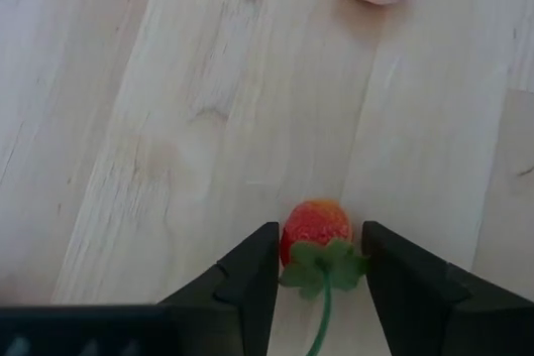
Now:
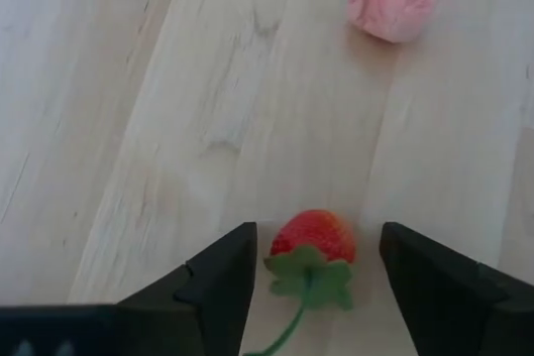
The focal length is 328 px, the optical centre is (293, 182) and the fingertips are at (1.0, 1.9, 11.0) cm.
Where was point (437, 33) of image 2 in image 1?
out of view
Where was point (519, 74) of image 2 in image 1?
[506, 34]
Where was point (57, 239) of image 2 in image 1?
[52, 204]
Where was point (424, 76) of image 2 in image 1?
[411, 38]
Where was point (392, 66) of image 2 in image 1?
[379, 29]
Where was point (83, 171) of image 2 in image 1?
[76, 140]
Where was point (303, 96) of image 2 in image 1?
[290, 61]
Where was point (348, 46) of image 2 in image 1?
[335, 9]
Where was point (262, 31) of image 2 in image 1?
out of view
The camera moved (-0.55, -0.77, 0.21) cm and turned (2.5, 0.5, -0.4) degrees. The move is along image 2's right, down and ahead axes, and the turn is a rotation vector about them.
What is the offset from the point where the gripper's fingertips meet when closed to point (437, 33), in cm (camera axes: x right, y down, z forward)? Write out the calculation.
Same point in image 1: out of view, so can't triangulate
Estimated depth ≈ 11.8 cm
Right of the camera = (x − centre x) × depth ÷ focal length = (437 − 293) × 11.8 ÷ 328 = 5.2 cm
Down from the camera = (y − centre y) × depth ÷ focal length = (33 − 182) × 11.8 ÷ 328 = -5.4 cm
From the fingertips = (right, down, depth) − fingertips = (5.2, -5.4, 11.8) − (1.0, 1.9, 11.0) = (4.2, -7.3, 0.8) cm
Between the fingers? no
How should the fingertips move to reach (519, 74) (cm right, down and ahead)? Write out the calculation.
Same point in image 1: (506, 34)
Lens distortion: small
Without the rotation = (506, 34) rotated by (-2.5, -0.5, 0.4) degrees = (499, 53)
Disparity in y = 53 − 74 = -21 px
Pixels from centre = 53 − 182 = -129 px
Depth = (focal length × move down − pixels from centre × move ahead) ÷ disparity = (328 × (-0.77) − (-129) × 0.21) ÷ (-21) = (-252.56 − (-27.09)) ÷ (-21) = -225.47 ÷ (-21) = 10.7 cm
Right of the camera ≈ 7.5 cm
Down from the camera ≈ -3.6 cm
From the fingertips = (right, down, depth) − fingertips = (7.5, -3.6, 10.7) − (1.0, 1.9, 11.0) = (6.5, -5.5, -0.3) cm
Between the fingers? no
